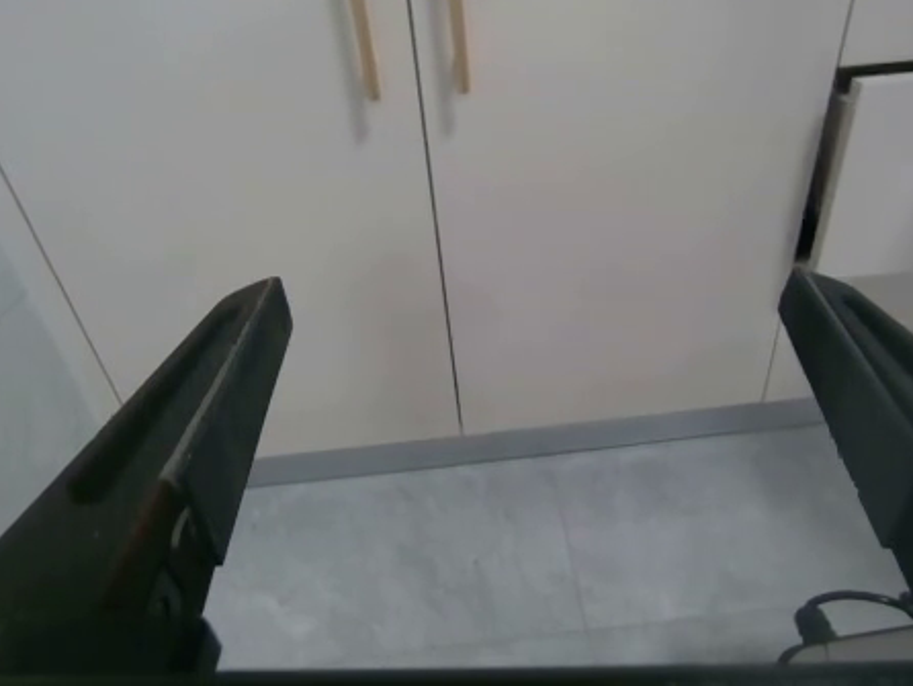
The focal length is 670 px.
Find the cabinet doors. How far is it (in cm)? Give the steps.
Position in the image: (410, 175)
Edges: (22, 212), (424, 162)
Apparent span = √((424 - 22)² + (212 - 162)²) = 405 px
True span ≈ 39.5 cm
Depth = focal length × true span / apparent span = 670 × 39.5 / 405 = 65.3 cm
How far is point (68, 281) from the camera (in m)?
0.696
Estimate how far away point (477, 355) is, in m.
0.832
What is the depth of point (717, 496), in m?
0.948
